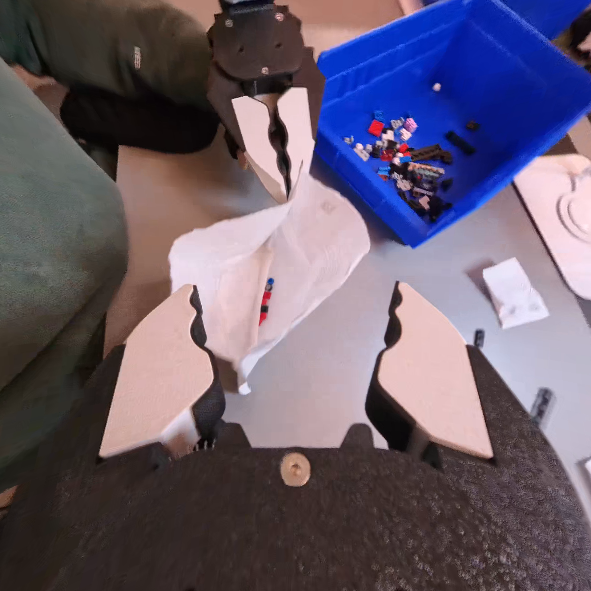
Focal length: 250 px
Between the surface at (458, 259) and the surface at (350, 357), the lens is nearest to the surface at (350, 357).
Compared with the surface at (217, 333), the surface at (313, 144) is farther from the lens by 3.0 cm.
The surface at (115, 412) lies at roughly 6.4 cm from the camera.
